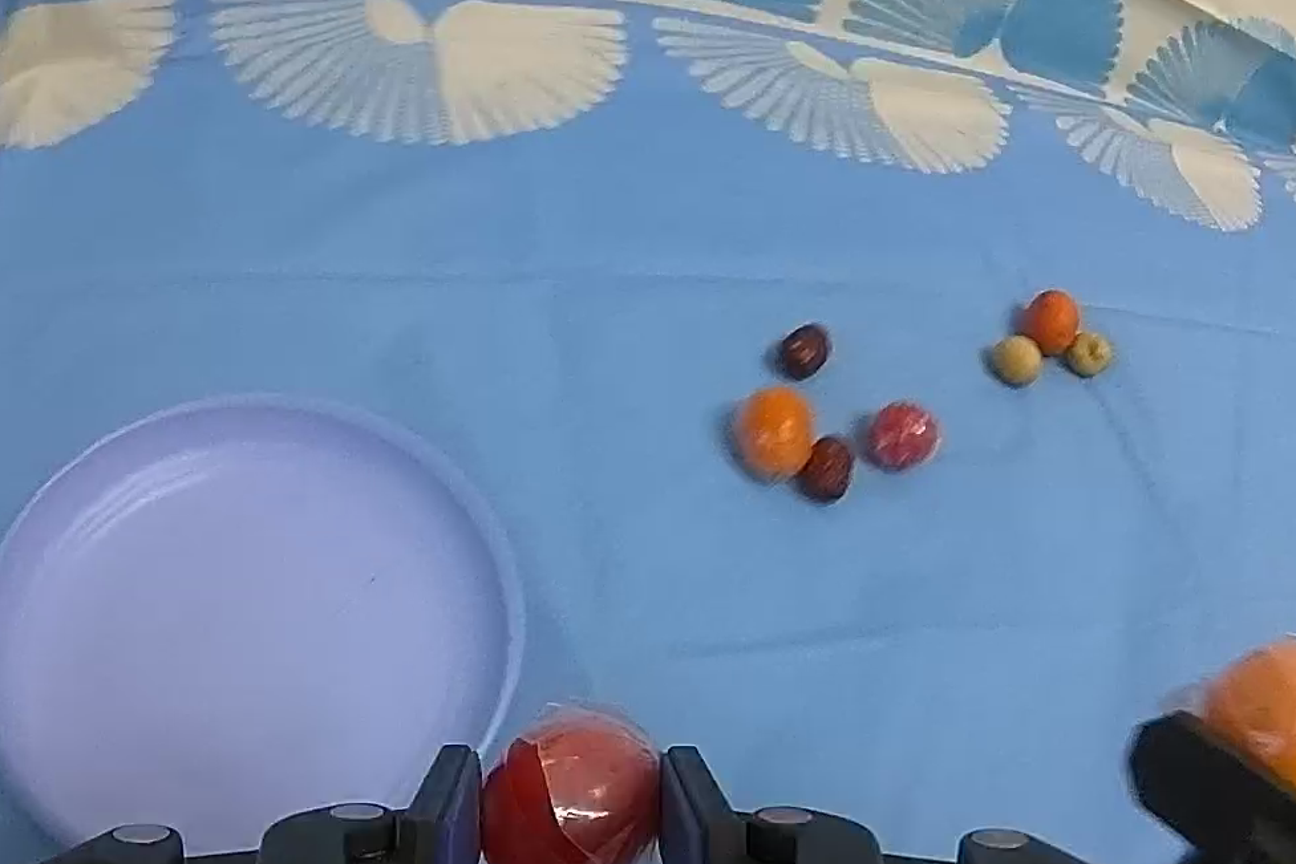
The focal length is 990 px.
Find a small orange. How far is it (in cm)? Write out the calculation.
Pixel: (777, 426)
Endpoints: (764, 389), (786, 477)
Size in the image = √((786 - 764)² + (477 - 389)²) = 91 px
True size ≈ 4.0 cm
Distance = focal length · true size / size in the image = 990 · 4.0 / 91 = 43.5 cm
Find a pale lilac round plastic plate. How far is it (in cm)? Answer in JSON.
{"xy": [246, 617], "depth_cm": 35.2}
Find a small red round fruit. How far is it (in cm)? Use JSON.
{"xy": [903, 432], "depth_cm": 44.0}
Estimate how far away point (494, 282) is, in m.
0.482
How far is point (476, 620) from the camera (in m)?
0.360
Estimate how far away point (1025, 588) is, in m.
0.424
